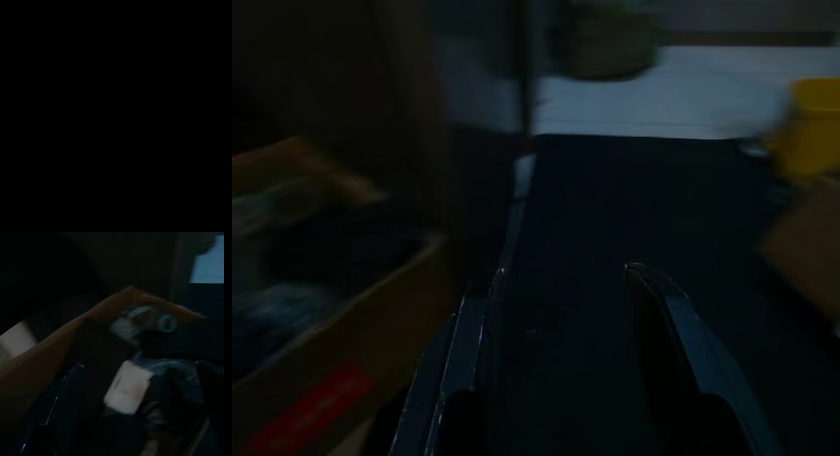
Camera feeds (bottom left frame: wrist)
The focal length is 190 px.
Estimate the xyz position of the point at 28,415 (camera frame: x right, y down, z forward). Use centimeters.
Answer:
(-2.9, 2.6, 6.9)

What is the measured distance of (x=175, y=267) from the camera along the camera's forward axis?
554 mm

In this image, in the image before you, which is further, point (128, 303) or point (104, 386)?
point (128, 303)

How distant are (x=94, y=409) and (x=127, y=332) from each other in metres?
0.179

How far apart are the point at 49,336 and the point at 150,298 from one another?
10.25 inches

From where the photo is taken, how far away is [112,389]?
0.351 m

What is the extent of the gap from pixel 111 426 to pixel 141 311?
0.887ft

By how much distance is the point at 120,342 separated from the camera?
36.4cm

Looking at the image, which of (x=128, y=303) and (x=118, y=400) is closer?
(x=118, y=400)

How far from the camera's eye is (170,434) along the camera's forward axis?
303 mm

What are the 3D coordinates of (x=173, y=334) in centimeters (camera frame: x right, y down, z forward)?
(13.5, -2.1, 41.5)

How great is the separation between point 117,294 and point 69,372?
0.424m

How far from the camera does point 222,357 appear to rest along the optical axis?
35.5 cm

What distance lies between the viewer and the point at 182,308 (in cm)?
44.5

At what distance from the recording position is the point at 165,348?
40.6 cm

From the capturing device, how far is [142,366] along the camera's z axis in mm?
352

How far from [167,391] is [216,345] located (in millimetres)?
148

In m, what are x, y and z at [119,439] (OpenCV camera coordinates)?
(0.012, 0.151, 0.300)

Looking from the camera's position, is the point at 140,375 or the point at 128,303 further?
the point at 128,303

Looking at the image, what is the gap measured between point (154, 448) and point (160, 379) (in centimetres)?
11.1

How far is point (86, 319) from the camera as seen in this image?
1.369 feet
